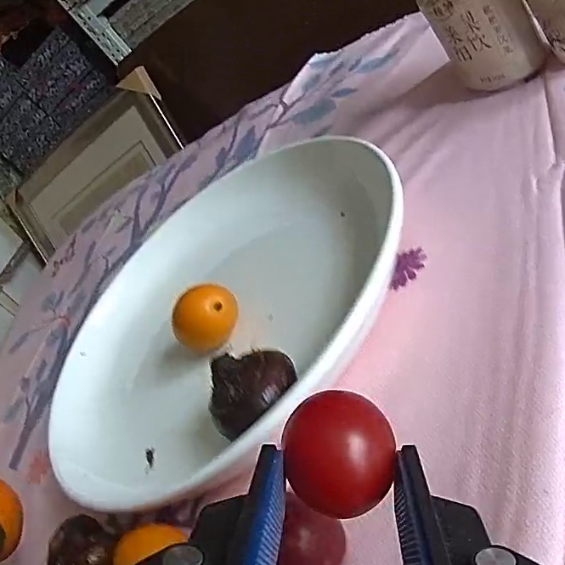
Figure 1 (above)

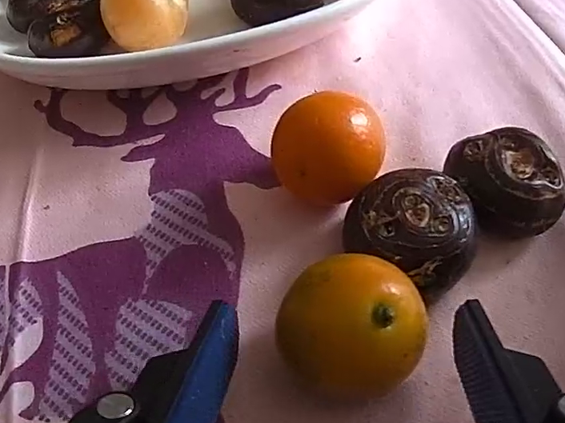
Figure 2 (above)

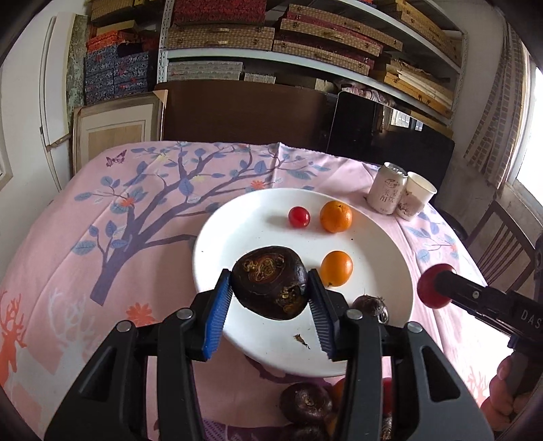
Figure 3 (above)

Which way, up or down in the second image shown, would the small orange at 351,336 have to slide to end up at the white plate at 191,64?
Up
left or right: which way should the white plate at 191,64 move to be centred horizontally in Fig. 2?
Right
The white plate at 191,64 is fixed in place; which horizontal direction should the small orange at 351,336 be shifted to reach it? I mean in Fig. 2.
Left
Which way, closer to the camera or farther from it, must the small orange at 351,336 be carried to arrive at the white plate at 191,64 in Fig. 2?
Farther
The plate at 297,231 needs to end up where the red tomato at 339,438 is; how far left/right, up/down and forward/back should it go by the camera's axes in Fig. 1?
Right: 2.6 centimeters, down: 8.3 centimeters, back: 20.1 centimeters
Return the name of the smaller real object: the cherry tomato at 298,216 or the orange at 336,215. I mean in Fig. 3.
The cherry tomato
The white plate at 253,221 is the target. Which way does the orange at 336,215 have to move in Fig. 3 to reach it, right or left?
Left
